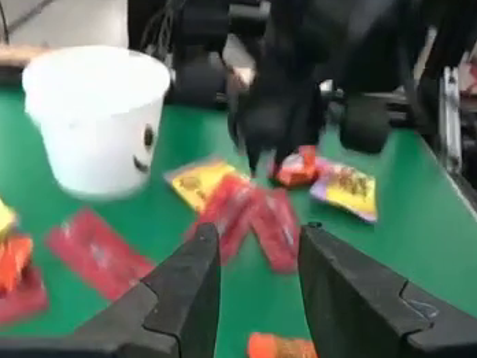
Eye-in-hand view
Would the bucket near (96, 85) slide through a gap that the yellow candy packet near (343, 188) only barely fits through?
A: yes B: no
B
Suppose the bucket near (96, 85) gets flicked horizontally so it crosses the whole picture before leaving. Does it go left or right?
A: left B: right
B
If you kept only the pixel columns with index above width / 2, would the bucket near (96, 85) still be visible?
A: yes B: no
B
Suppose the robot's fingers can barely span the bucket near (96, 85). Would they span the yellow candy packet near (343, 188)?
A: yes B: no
A
